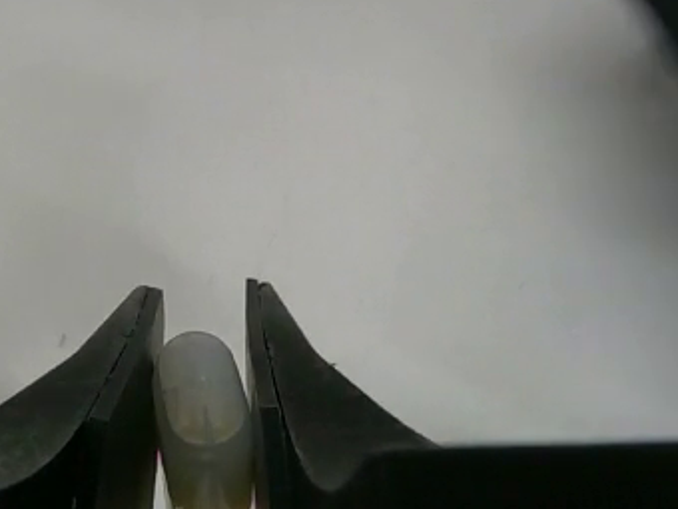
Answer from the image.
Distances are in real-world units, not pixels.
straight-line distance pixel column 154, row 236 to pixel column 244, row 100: 9 cm
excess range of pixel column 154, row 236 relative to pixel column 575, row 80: 13 cm
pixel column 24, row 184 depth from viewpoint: 54 cm
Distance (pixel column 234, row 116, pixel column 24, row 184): 21 cm
